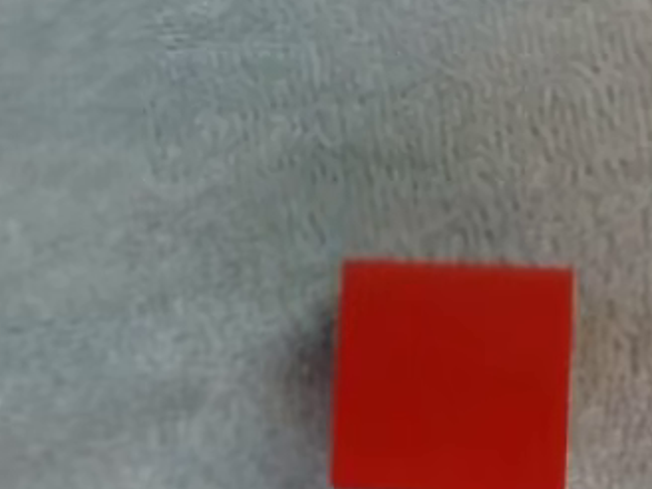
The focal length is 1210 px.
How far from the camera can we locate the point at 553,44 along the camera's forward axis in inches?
9.88

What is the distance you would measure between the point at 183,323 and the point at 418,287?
60 millimetres

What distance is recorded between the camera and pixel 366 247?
24.9cm

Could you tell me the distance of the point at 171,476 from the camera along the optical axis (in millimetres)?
246

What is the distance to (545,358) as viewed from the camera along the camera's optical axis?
207 mm

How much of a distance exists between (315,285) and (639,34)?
3.26 inches

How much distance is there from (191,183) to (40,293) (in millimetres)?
39

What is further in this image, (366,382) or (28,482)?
(28,482)

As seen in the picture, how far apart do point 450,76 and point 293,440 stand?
81mm

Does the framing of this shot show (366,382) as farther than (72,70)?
No

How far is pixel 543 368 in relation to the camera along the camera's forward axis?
0.677 ft

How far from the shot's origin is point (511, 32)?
25.2cm

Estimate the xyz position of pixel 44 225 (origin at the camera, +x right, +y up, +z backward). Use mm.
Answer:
(-59, 4, -253)

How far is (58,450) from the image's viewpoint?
0.812ft

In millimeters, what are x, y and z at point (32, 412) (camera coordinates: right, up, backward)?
(-61, -35, -249)

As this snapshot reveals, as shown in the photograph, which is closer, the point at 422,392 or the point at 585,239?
the point at 422,392

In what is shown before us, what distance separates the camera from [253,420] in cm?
24.6

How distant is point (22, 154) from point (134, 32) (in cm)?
3.5

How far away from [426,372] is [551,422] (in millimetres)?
22

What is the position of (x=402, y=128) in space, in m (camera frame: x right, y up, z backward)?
(0.016, 0.024, -0.251)

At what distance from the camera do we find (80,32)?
0.26 meters
